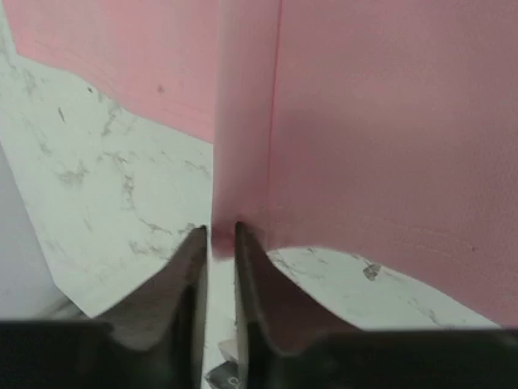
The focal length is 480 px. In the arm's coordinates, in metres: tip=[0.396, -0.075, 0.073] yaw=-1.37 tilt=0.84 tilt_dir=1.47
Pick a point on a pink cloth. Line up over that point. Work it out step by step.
Pink cloth: at (403, 53)
Going straight down, the gripper lands at: (229, 229)
Error right in the image ~ 0.022 m
Error up in the image ~ 0.053 m
Image right, in the arm's axes = (cos(yaw), sin(yaw)) = (cos(-1.37), sin(-1.37)) = (0.199, -0.980)
Image up, in the arm's axes = (-sin(yaw), cos(yaw)) = (0.980, 0.199)
Move = error right * image right + error up * image up = 0.022 * (0.199, -0.980) + 0.053 * (0.980, 0.199) = (0.056, -0.011) m
New position = tip + move = (0.396, -0.075) + (0.056, -0.011) = (0.452, -0.086) m
Length of the move = sqrt(0.056**2 + (-0.011)**2) = 0.057 m
Lined up before the move (within 0.02 m)? 0.057 >= 0.02, so no
